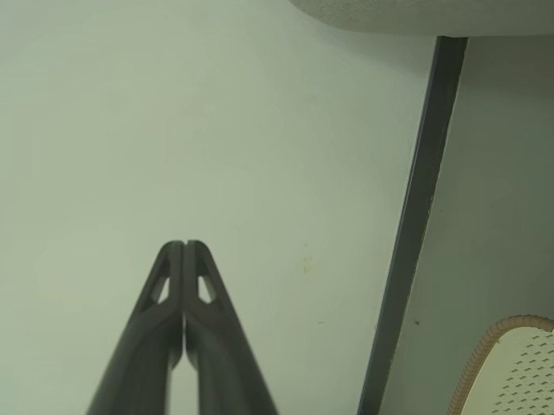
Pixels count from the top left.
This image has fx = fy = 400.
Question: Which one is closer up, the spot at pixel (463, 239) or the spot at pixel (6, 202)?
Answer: the spot at pixel (6, 202)

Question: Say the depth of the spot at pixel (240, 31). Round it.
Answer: 51 cm

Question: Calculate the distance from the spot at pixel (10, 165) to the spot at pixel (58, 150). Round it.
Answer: 7 cm

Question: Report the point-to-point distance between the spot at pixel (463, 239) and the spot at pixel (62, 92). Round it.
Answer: 60 cm

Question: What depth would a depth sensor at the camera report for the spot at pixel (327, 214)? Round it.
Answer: 66 cm

